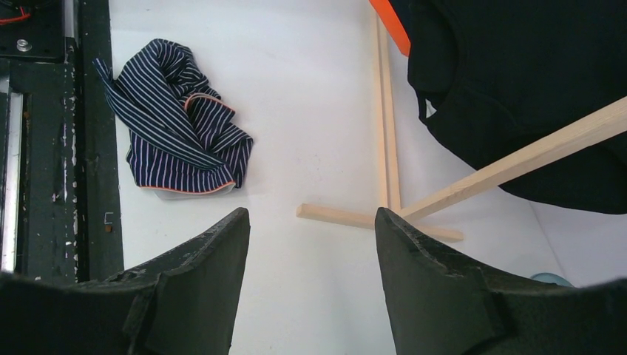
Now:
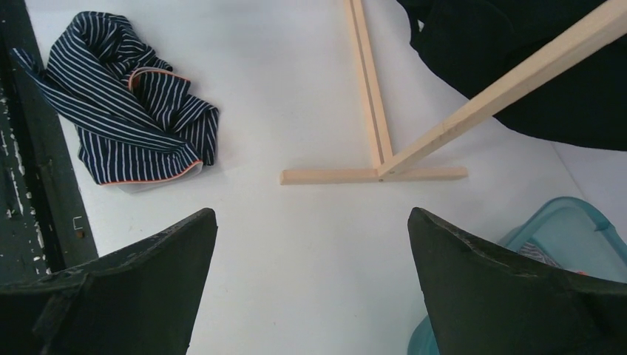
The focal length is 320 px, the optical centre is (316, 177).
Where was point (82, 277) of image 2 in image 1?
on the gripper
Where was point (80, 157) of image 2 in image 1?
[128, 159]
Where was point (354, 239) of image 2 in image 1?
[354, 279]
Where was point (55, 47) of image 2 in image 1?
[129, 63]
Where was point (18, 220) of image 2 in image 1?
[60, 205]
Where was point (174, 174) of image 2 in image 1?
[207, 189]
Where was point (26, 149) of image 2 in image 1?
[80, 144]
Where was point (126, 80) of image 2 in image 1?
[183, 101]
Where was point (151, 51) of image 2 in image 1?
[205, 80]
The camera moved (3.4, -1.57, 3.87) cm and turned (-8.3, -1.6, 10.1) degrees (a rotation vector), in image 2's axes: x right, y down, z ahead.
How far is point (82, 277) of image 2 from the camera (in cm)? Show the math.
Same point in image 1: it moves with the camera, so can't triangulate
Depth by eye ≈ 7.2 cm
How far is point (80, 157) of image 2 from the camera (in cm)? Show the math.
Same point in image 1: (128, 159)
Lens distortion: small
Without the rotation = (128, 159) rotated by (8.3, 1.6, -10.1) degrees = (133, 145)
Shift in x = 133 - 80 = 53 px
Pixels from centre = 133 - 316 = -183 px
Depth = (focal length × move right - pixels from centre × move ahead) / shift = (320 × 3.4 - (-183) × 3.87) / 53 = (1088 - (-708.21)) / 53 = 1796.21 / 53 = 33.9 cm
